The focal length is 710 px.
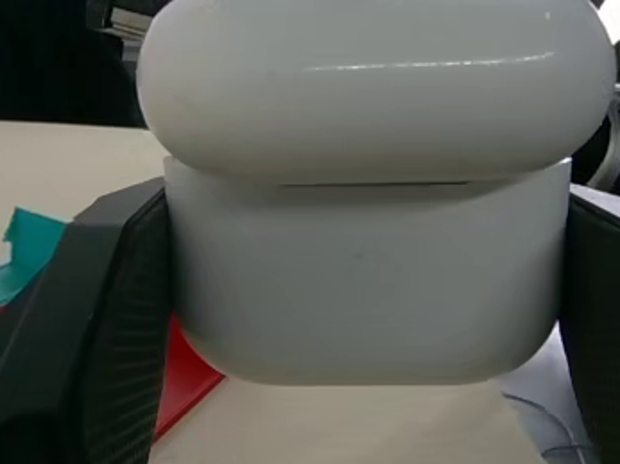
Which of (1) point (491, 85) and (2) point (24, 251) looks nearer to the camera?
(1) point (491, 85)

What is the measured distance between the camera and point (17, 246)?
0.440 m

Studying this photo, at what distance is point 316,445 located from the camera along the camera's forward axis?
32.7 cm

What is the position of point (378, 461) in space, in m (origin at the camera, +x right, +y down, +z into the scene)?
(0.030, 0.100, 0.322)

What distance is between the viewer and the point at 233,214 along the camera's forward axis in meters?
0.083

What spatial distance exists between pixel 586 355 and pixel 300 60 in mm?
48

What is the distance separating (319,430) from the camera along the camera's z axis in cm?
33.6

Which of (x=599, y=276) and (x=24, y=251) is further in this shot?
(x=24, y=251)

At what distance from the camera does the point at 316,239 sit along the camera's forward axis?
0.083 meters

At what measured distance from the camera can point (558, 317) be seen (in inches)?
3.63

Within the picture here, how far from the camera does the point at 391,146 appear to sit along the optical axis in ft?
0.240

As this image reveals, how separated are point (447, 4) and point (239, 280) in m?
0.040

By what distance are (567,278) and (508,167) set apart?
21 millimetres

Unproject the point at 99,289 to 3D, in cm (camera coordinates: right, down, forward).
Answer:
(-2.0, 0.5, 6.9)

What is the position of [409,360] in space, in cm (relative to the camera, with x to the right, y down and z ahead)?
(1.2, 1.6, 8.8)

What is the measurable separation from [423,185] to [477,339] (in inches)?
0.81

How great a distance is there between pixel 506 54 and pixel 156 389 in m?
0.055

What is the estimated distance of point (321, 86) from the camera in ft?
0.232

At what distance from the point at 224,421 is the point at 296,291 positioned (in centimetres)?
26.6

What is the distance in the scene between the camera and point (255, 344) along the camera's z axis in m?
0.089
